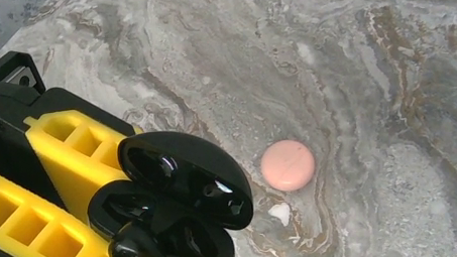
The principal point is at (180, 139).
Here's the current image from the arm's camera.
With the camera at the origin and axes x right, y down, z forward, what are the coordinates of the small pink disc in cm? (9.9, 2.0, 36.5)
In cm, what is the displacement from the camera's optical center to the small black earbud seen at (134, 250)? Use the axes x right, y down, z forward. (-1.2, 2.9, 10.5)
